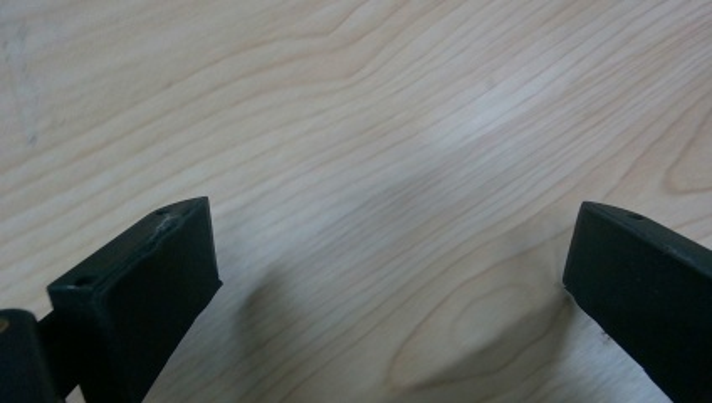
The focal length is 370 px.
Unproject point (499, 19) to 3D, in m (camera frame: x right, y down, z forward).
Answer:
(0.056, -0.071, 0.141)

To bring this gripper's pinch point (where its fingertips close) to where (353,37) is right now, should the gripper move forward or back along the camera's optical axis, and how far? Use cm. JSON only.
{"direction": "forward", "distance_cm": 3.1}

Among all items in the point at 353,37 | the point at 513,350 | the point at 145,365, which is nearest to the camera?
the point at 145,365

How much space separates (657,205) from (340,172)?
95mm

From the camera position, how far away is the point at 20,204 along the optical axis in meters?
0.13

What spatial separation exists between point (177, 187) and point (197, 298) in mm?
58

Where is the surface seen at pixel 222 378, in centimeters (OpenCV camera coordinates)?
(-3.6, 4.8, 9.8)

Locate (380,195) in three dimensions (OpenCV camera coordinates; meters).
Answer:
(0.008, -0.002, 0.116)

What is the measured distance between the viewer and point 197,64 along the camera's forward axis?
0.15m

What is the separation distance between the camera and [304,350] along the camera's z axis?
0.325ft

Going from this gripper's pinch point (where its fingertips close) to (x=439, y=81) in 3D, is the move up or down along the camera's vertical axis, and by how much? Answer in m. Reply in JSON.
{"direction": "up", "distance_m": 0.051}

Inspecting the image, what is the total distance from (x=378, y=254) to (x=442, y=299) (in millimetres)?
22

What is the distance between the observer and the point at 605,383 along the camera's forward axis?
0.09 m

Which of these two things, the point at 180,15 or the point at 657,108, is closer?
the point at 657,108

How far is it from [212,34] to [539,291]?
0.16 meters

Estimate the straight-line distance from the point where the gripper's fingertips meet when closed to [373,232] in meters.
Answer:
0.005

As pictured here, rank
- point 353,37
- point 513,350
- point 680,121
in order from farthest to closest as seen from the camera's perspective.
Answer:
point 353,37, point 680,121, point 513,350

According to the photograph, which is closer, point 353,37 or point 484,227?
point 484,227

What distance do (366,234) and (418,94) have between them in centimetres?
5.5

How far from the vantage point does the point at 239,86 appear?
14.0 centimetres

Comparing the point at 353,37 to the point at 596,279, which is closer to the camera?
the point at 596,279

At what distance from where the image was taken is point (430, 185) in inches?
4.54

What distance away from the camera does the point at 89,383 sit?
5.8 centimetres

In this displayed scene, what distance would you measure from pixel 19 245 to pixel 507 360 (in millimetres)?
157

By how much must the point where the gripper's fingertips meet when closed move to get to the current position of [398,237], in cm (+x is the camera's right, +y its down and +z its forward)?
(0.3, 0.3, -0.4)

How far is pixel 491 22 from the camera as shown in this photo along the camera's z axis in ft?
0.46

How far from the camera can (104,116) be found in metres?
0.14
